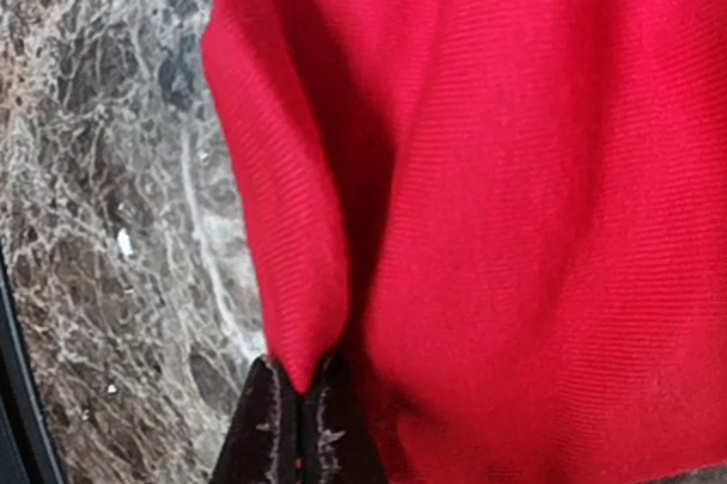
Input: Determine the left-right offset of the red cloth @ x=546, y=164 from the fingertips.
A: right 0.03 meters B: left 0.03 meters
Output: A
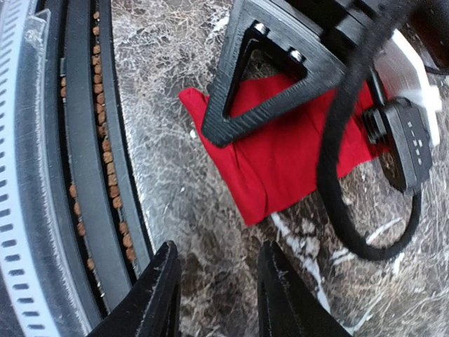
Input: Determine the left-right offset of the red cloth @ x=267, y=168 from the fingertips.
A: right 0.03 meters B: left 0.03 meters
Output: A
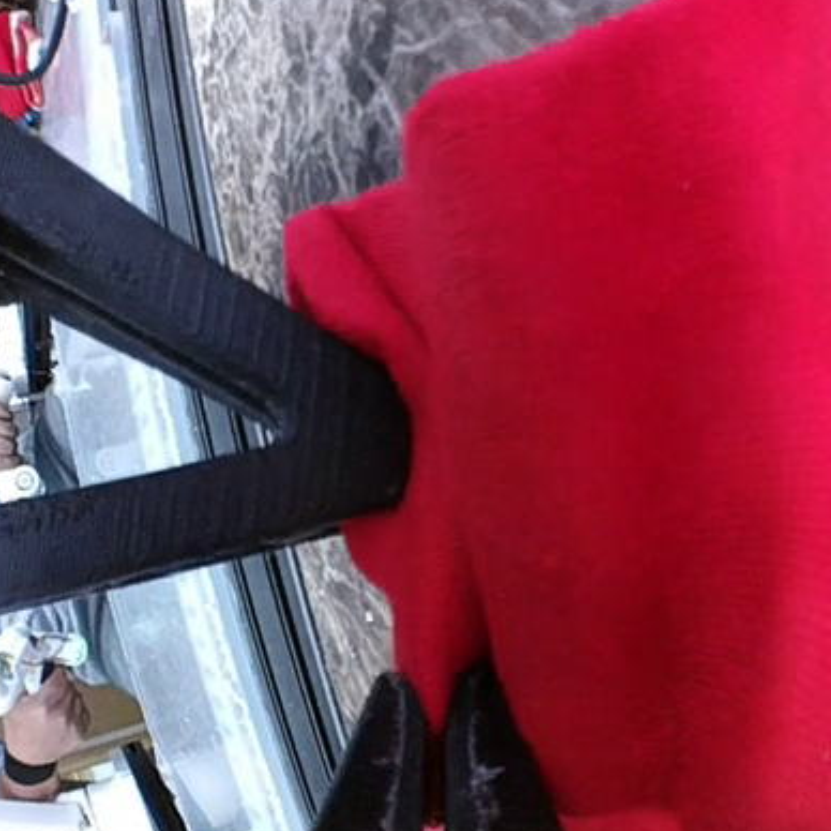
Input: Determine the left-right offset of the red cloth @ x=742, y=288 from the fingertips.
A: left 0.02 meters B: right 0.02 meters
Output: B
